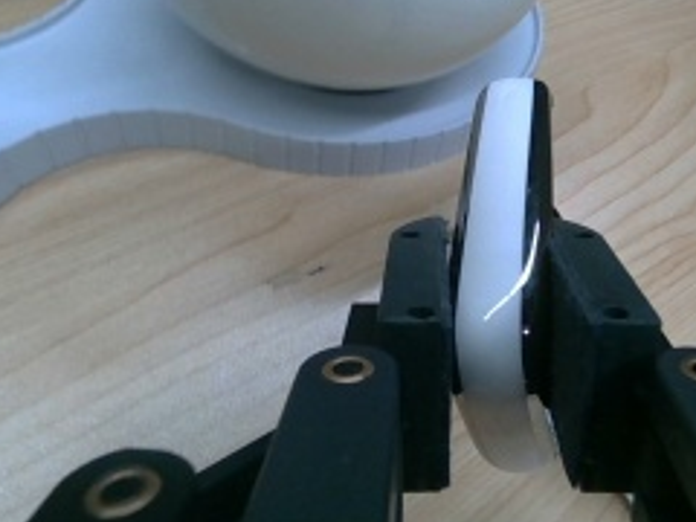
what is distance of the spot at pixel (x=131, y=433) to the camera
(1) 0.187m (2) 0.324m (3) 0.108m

1

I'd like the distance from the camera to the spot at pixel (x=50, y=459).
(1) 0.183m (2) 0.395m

1

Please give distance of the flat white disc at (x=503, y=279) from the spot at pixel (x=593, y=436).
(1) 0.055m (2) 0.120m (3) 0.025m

3

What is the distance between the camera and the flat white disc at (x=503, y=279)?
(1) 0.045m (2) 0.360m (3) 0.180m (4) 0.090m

4

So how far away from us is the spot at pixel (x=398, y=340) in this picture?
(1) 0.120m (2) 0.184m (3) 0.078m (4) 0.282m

3

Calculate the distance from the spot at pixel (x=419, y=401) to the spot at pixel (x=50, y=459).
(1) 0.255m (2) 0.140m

2

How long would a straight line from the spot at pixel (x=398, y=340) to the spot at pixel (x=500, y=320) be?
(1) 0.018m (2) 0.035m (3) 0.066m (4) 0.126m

1

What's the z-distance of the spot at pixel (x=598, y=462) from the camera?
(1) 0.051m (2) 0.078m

2

